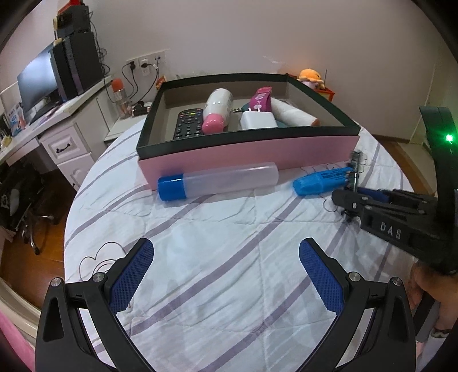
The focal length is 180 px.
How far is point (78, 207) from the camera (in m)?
0.172
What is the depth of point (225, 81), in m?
0.317
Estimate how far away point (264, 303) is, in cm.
11.4
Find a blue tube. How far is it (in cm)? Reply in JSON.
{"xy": [321, 180], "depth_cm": 17.6}
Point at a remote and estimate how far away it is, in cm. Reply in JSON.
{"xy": [187, 126], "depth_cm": 23.6}
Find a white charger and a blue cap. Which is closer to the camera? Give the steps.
White charger: pixel (258, 122), depth ~ 19.0 cm
Blue cap: pixel (172, 188), depth ~ 16.8 cm
Compare the depths: 16.8 < 19.0
Answer: blue cap
